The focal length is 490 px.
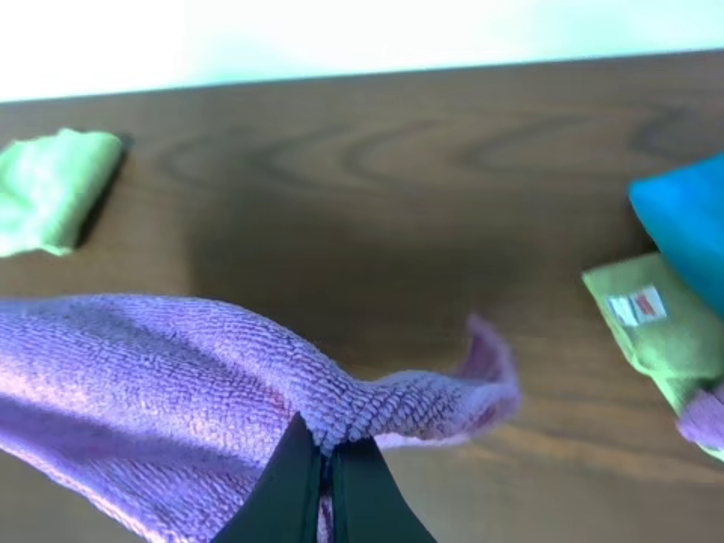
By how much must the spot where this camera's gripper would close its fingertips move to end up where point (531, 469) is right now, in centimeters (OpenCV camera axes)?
(11.9, 9.7, 23.7)

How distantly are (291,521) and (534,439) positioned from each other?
0.32 meters

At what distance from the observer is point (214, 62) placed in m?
0.52

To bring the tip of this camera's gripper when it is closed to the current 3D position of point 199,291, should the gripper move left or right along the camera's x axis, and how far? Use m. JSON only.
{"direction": "left", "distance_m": 0.140}

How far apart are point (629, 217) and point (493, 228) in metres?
0.10

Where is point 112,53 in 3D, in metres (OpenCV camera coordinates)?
(-0.282, -0.246, 0.528)

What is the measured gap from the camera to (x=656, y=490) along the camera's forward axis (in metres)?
0.32

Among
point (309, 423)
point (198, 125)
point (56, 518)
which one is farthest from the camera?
point (198, 125)

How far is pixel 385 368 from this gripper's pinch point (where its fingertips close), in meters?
0.29

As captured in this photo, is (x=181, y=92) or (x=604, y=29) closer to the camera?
(x=604, y=29)

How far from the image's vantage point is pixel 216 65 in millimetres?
524

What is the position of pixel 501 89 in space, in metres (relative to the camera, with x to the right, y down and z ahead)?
(0.127, -0.167, 0.457)

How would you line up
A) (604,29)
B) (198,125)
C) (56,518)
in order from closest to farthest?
1. (56,518)
2. (604,29)
3. (198,125)

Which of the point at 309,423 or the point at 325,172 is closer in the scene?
the point at 309,423

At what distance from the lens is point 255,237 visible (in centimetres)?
44.6

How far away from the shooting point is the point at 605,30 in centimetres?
43.8

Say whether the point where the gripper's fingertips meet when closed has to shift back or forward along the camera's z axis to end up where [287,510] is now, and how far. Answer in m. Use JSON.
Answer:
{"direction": "back", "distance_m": 0.037}

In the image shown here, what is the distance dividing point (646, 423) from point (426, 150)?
27.0 centimetres

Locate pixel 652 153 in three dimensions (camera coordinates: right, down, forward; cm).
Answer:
(23.0, -9.4, 40.4)

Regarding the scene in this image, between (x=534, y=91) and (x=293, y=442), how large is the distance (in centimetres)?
44.9

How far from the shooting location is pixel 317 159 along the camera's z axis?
46.6 cm

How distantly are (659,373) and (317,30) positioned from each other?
1.341ft

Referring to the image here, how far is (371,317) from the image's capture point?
0.39m

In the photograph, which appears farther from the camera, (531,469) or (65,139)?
(65,139)

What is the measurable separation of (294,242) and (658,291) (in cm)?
27.8

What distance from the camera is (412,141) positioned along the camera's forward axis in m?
0.45

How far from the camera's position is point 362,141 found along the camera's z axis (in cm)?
46.5
